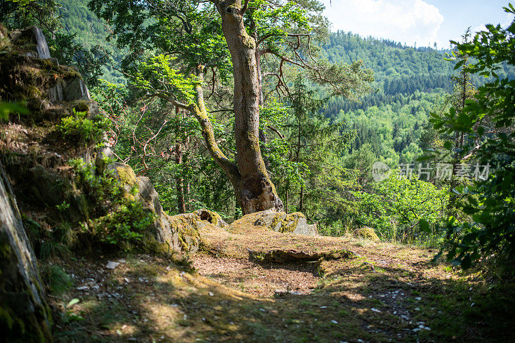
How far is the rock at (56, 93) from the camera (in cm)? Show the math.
Opposite edges: (58, 82), (58, 101)
Real span ≈ 24.0 cm
Span in the image = 101 - 82 = 19 px
Focal length ≈ 300 px
Depth = focal length * real span / span in the image = 300 * 24.0 / 19 = 378.9 cm
